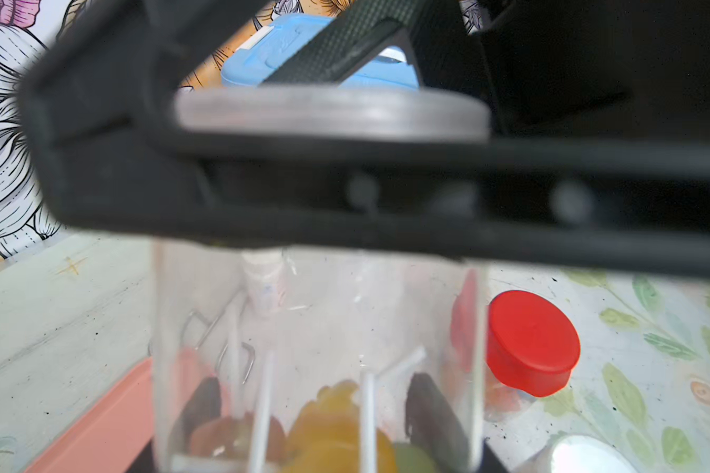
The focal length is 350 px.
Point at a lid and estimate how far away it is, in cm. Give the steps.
Pixel: (534, 346)
Edges: (513, 386), (546, 300)
Apparent size = √((546 − 513)² + (386 − 300)²) = 92 px
Actual size ≈ 7.1 cm
Depth = focal length × actual size / apparent size = 350 × 7.1 / 92 = 27.0 cm
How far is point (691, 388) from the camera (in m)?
0.35
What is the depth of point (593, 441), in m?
0.20
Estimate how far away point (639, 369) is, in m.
0.36
